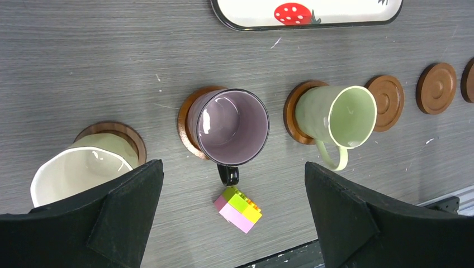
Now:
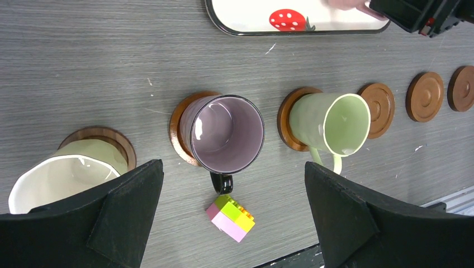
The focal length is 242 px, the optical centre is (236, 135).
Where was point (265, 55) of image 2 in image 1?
[270, 49]
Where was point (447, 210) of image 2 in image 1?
[460, 204]
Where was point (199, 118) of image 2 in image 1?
[207, 112]
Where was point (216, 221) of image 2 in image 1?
[224, 213]
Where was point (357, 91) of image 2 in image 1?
[365, 83]
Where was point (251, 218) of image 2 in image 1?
[258, 210]
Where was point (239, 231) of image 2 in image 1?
[247, 223]
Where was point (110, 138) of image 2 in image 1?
[122, 132]
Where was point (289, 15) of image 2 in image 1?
[294, 9]
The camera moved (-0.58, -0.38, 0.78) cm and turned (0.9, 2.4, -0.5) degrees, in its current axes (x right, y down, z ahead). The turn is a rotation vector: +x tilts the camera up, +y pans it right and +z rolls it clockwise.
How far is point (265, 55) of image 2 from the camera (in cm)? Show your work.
Match in image 1: (270, 49)
Lens distortion: small
Without the rotation = (270, 49) rotated by (-0.9, -2.4, 0.5) degrees = (260, 54)
Shift in x = 260 - 265 = -5 px, too small to triangulate
Estimated depth ≈ 37.2 cm
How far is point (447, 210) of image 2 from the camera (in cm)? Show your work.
Match in image 1: (460, 204)
Lens distortion: small
Without the rotation = (460, 204) rotated by (-0.9, -2.4, 0.5) degrees = (442, 207)
Shift in x = 442 - 447 = -5 px, too small to triangulate
Estimated depth ≈ 65.7 cm
